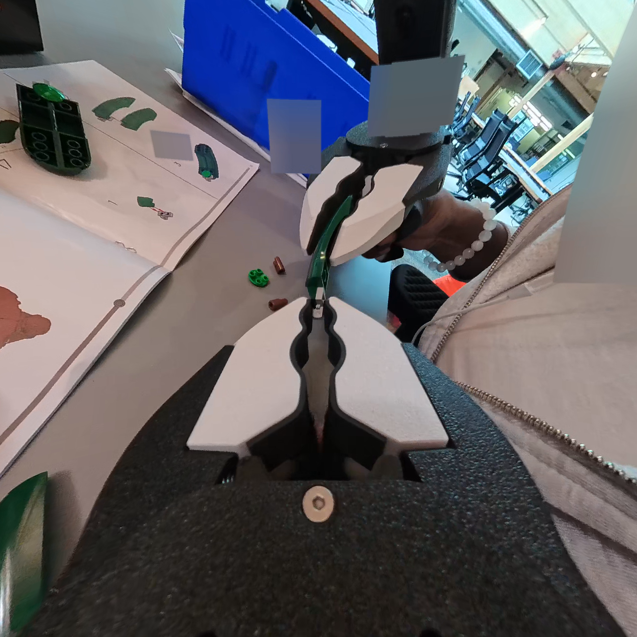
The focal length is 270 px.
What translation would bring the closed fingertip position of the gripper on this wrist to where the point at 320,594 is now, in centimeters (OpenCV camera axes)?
(0.0, 5.0, -10.4)

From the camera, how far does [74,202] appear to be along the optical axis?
168 mm

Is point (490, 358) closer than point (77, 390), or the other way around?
point (77, 390)

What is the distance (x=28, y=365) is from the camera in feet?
0.385

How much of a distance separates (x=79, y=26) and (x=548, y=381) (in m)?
0.528

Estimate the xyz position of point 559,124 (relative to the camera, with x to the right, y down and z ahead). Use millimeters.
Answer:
(4011, -3237, 4454)

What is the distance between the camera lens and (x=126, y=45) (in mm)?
305

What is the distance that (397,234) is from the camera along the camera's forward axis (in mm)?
193

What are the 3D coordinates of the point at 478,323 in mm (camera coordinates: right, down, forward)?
(130, 4, 218)

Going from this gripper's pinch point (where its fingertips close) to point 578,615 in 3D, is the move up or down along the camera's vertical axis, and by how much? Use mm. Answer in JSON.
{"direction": "down", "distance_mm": 53}

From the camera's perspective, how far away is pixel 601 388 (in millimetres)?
139

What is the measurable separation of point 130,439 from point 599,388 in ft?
0.771

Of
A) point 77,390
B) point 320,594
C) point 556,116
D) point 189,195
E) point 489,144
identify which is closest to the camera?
point 320,594

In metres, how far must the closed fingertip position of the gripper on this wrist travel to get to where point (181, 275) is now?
0.104

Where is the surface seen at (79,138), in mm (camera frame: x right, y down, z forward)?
(-163, -123, 183)

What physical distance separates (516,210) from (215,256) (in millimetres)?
4453

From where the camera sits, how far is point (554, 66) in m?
4.261

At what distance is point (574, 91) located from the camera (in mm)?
4288

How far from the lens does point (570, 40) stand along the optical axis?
4088mm

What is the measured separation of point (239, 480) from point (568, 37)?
23.096ft

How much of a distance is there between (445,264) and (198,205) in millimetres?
249

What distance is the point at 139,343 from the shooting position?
14.7 centimetres

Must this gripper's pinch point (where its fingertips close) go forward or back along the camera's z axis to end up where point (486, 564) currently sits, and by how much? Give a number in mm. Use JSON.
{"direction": "back", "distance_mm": 102}

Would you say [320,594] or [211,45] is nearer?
[320,594]

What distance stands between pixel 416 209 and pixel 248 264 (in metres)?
0.133

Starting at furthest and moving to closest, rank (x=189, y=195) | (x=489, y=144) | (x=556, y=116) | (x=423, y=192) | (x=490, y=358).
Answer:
(x=556, y=116), (x=489, y=144), (x=189, y=195), (x=490, y=358), (x=423, y=192)

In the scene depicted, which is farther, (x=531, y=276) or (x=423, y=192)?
(x=531, y=276)
